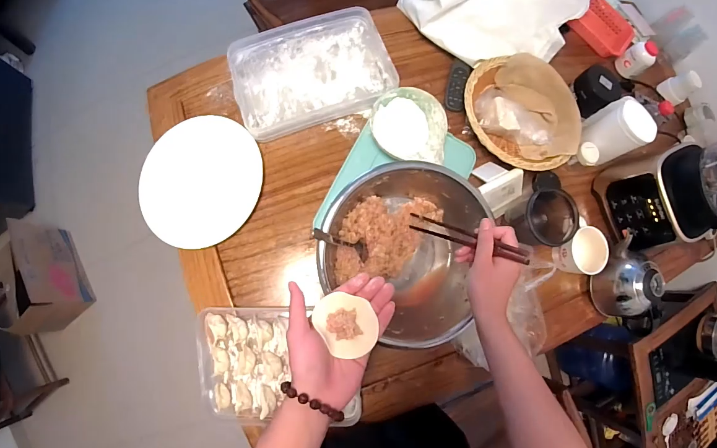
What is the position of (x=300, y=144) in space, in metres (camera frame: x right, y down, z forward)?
(-0.106, -0.145, 0.677)

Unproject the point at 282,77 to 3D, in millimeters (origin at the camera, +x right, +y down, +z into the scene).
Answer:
(-143, -276, 670)

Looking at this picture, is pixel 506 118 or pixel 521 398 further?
pixel 506 118

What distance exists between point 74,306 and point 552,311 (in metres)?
1.73

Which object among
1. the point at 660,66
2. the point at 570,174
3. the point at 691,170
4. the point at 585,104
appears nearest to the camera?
the point at 691,170

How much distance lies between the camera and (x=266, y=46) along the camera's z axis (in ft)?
2.21

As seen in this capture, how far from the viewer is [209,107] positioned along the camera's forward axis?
2.249 feet

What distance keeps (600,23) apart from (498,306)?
85.2 cm

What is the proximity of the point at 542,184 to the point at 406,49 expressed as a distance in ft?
1.27

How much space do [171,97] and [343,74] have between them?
353mm

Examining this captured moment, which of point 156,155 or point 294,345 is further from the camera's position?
point 156,155

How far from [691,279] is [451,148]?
1006mm

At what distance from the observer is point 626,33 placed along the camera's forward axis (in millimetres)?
760

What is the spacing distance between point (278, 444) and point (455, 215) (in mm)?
443

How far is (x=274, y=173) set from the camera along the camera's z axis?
66.8 centimetres

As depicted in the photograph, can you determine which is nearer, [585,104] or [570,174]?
[585,104]

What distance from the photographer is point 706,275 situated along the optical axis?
0.89m

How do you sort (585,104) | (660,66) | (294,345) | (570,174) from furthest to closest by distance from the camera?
(660,66) → (570,174) → (585,104) → (294,345)

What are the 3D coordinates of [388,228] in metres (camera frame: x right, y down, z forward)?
(0.048, 0.008, 0.621)

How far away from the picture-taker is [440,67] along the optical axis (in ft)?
2.35

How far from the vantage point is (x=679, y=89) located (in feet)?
2.30

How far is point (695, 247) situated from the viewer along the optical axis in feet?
2.25

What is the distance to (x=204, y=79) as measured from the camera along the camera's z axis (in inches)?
27.19
